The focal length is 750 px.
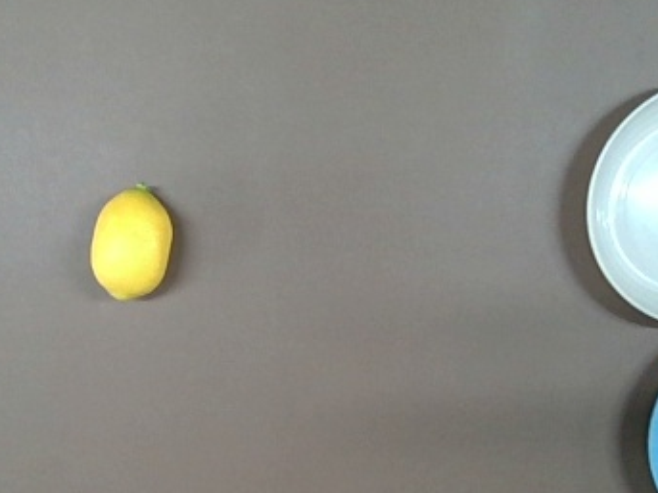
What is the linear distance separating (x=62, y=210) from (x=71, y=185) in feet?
0.074

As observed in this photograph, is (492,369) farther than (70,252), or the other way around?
(492,369)

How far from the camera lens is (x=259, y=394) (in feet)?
2.062

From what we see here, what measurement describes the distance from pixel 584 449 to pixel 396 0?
40.9 centimetres

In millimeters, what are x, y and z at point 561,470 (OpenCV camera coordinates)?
(200, 196, 657)

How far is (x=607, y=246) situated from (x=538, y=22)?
0.189m

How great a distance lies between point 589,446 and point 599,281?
0.142 meters

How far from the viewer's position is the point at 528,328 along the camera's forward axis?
2.138 feet

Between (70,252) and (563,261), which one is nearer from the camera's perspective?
(70,252)

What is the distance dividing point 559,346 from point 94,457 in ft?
1.345

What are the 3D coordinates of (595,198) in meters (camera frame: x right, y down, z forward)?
(0.210, -0.036, 0.636)

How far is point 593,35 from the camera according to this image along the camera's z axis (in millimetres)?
652

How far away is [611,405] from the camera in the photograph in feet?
2.167

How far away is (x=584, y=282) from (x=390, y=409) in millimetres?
193

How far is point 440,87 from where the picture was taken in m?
0.640

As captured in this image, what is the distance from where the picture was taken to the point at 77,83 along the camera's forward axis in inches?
23.98

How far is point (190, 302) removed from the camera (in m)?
0.622

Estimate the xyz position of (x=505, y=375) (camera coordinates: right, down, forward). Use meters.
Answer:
(0.149, 0.111, 0.651)

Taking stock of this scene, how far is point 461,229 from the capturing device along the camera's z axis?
2.114 feet

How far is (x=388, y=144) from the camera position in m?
0.637

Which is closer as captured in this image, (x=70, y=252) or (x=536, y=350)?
(x=70, y=252)
